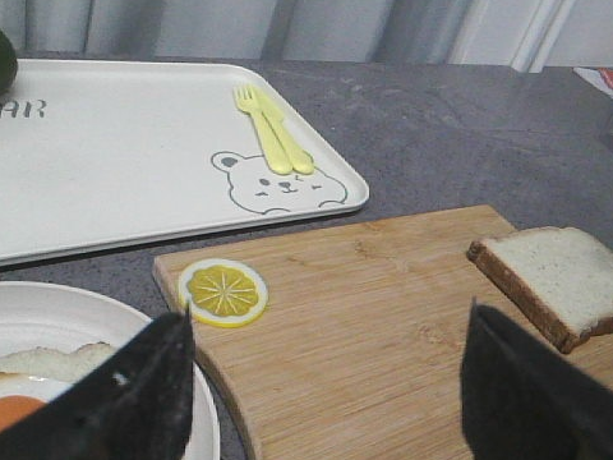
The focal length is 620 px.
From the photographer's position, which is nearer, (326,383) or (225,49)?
(326,383)

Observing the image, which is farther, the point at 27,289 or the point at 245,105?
the point at 245,105

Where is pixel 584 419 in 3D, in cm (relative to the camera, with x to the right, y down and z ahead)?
(3.3, 2.3, 7.6)

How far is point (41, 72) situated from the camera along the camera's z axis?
23.17 inches

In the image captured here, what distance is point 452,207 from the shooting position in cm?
60.4

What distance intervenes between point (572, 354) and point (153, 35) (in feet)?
1.850

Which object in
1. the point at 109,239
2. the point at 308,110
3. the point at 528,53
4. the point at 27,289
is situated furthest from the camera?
the point at 528,53

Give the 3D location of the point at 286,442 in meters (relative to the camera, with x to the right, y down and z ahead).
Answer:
(-0.010, 0.110, 0.333)

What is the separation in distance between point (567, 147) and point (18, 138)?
0.640m

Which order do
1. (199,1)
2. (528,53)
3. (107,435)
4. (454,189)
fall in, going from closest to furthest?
(107,435)
(454,189)
(199,1)
(528,53)

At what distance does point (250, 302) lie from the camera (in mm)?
400

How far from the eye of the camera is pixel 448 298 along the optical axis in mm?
463

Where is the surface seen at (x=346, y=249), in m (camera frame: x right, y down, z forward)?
(0.031, 0.015, 0.475)

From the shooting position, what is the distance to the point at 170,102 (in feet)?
2.005

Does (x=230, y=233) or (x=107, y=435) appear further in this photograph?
(x=230, y=233)

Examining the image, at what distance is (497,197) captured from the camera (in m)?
0.645

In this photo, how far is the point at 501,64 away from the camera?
1015 mm

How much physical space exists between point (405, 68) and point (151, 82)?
0.397 m

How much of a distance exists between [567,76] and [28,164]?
902 millimetres

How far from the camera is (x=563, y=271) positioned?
500mm

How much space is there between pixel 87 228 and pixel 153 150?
0.397 ft

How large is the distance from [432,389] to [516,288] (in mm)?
132

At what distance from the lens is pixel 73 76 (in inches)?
23.73
